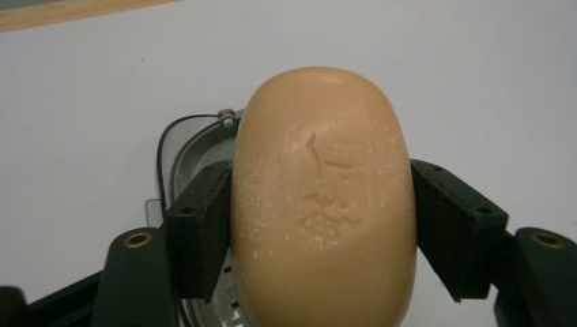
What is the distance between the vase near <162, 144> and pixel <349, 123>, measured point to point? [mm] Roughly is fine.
vase not visible
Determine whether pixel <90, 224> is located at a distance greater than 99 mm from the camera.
yes
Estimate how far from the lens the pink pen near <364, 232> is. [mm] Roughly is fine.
not visible
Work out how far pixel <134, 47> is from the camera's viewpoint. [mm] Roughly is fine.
264 mm
